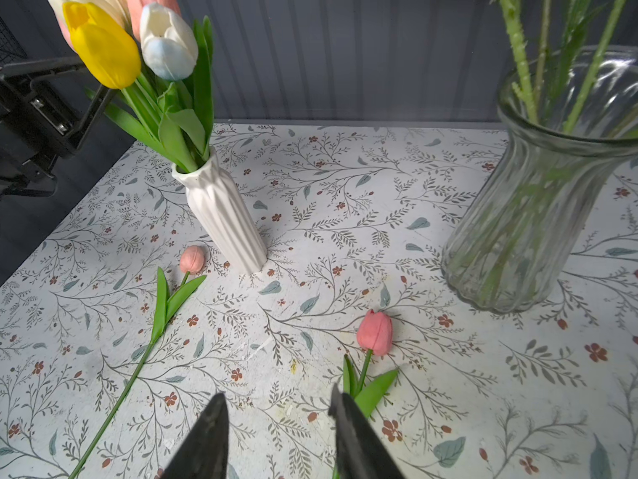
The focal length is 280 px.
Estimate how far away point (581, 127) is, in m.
0.203
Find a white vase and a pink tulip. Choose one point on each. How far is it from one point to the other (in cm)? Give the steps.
White vase: at (219, 209), depth ≈ 32.6 cm
Pink tulip: at (376, 325), depth ≈ 30.6 cm
Offset in the image plane ≈ 21.1 cm
Depth offset = 32.6 − 30.6 = 2.0 cm
Total distance = √(offset in the image plane² + depth offset²) = √(21.1² + 2.0²) = 21.2 cm
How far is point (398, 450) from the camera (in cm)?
26.9
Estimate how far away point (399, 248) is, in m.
0.387
